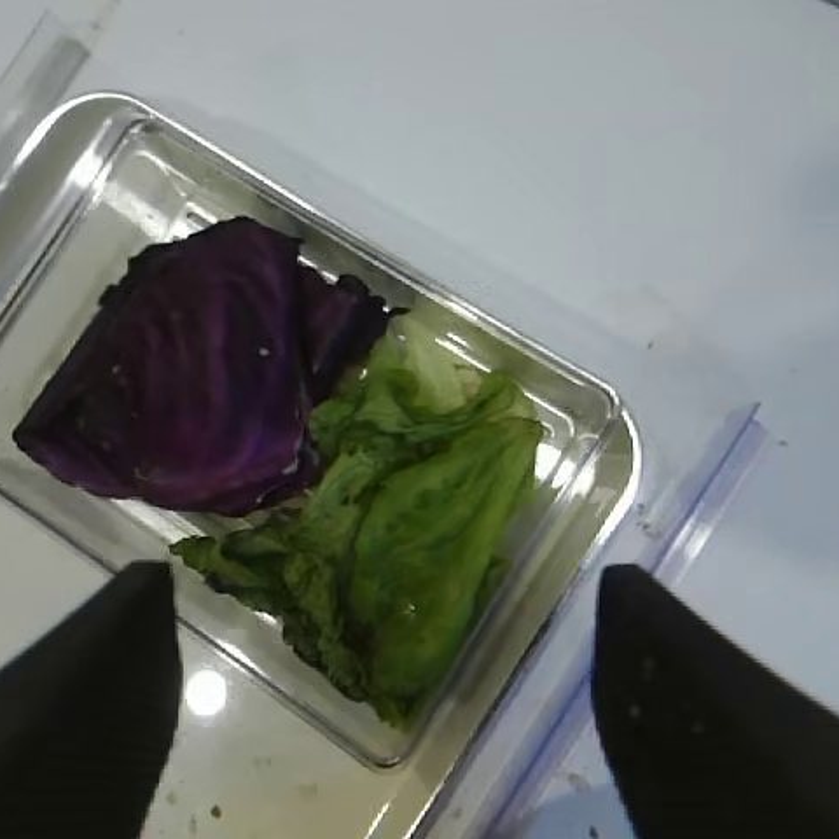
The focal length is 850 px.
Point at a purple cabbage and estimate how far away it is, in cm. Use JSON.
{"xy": [179, 402], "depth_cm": 28.4}
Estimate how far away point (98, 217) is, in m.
0.34
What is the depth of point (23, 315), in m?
0.34
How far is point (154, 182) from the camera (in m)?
0.34
